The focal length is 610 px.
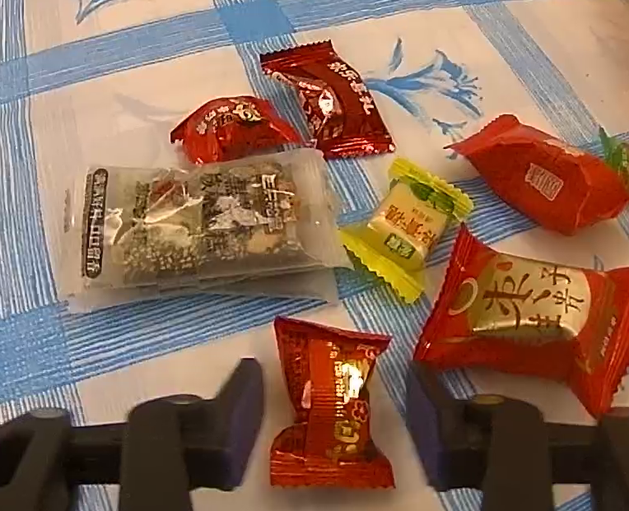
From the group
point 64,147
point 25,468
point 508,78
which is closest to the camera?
point 25,468

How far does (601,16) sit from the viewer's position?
0.945ft

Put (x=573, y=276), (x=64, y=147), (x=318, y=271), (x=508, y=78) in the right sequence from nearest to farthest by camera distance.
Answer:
(x=573, y=276) < (x=318, y=271) < (x=64, y=147) < (x=508, y=78)

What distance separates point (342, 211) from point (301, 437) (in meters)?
0.08

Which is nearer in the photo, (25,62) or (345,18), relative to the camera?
(25,62)

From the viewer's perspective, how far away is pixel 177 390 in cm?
17.5

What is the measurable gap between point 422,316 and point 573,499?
77mm

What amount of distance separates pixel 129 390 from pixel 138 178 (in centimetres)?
6.4

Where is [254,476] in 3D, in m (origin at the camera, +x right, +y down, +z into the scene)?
(-0.017, 0.062, 0.163)

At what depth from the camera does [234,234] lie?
17.7cm

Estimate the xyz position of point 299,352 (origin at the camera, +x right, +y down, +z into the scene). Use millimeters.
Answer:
(-4, 26, 163)

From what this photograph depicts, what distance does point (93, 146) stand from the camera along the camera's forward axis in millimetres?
215

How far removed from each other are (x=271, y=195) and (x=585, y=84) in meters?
0.17

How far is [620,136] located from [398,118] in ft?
0.34

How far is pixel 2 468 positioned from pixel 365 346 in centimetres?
10.6

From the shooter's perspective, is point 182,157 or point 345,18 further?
point 345,18

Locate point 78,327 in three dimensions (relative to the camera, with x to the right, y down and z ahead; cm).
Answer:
(-7.3, 2.3, 18.1)

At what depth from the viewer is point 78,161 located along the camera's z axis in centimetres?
21.1

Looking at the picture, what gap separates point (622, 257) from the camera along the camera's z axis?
0.21 m

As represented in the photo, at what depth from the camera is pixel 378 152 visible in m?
0.22

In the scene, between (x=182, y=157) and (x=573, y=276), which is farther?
(x=182, y=157)

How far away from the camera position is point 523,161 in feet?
0.66

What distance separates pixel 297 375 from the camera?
160 millimetres
